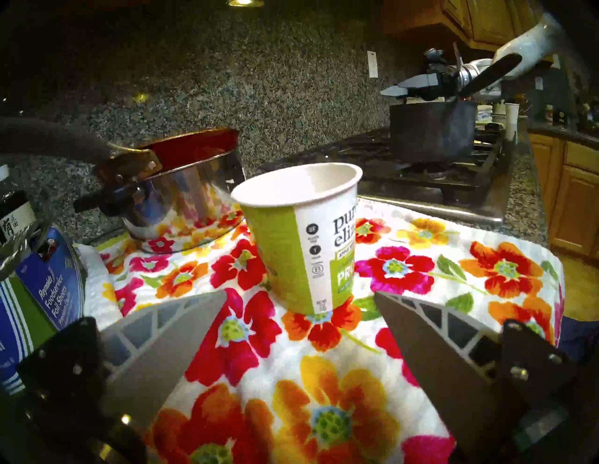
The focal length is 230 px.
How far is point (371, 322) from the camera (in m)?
0.150
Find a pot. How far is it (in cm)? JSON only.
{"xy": [179, 208], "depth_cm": 25.8}
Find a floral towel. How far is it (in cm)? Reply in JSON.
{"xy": [279, 385], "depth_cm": 11.9}
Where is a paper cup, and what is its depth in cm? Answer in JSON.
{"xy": [298, 210], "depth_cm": 11.6}
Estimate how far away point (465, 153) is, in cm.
33.9
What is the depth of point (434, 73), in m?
0.406
